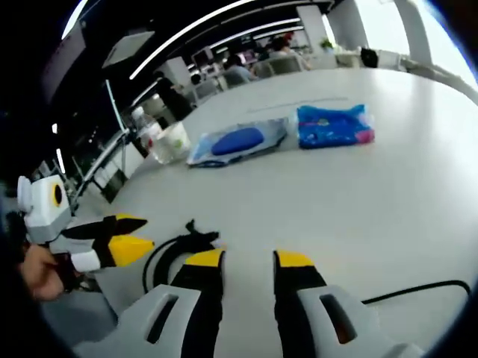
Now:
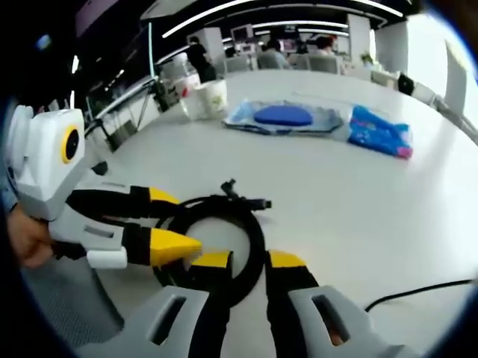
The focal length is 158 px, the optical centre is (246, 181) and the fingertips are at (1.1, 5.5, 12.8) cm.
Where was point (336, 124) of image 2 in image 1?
[282, 134]
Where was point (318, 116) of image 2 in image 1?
[269, 131]
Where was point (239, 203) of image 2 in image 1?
[200, 238]
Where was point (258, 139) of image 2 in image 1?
[219, 171]
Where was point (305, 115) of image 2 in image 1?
[257, 134]
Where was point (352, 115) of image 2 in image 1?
[299, 119]
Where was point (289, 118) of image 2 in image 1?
[242, 142]
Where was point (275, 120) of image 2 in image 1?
[230, 148]
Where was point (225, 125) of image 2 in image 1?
[189, 166]
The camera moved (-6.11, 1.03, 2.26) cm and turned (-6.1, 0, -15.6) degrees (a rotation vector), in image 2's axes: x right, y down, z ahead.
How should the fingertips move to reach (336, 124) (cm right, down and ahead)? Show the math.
Same point in image 1: (282, 134)
Lens distortion: too large to triangulate
Depth by eye ≈ 20.6 cm
Right of the camera ≈ 14.0 cm
Down from the camera ≈ -9.0 cm
Offset = (right, down, depth) - fingertips = (14.0, -9.0, 20.6) - (1.1, 5.5, 12.8) = (12.9, -14.5, 7.8) cm
Is that point where the fingertips would close? no
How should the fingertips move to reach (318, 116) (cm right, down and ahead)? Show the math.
Same point in image 1: (269, 131)
Lens distortion: too large to triangulate
Depth by eye ≈ 25.3 cm
Right of the camera ≈ 13.3 cm
Down from the camera ≈ -12.0 cm
Offset = (right, down, depth) - fingertips = (13.3, -12.0, 25.3) - (1.1, 5.5, 12.8) = (12.2, -17.5, 12.5) cm
Is that point where the fingertips would close? no
